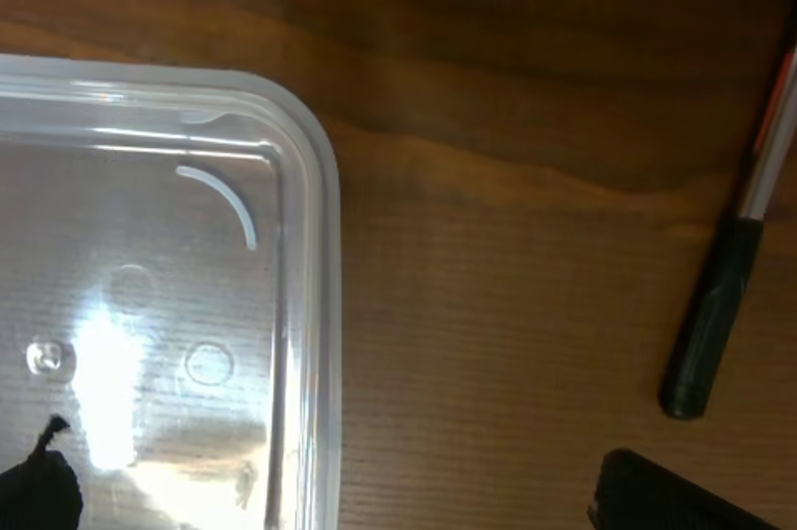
Would you say the container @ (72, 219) is less than 10 cm from the gripper's fingertips? (Y/N) N.
In 3D, how far are the fingertips from the black handle @ (727, 269)? About 19.3 cm.
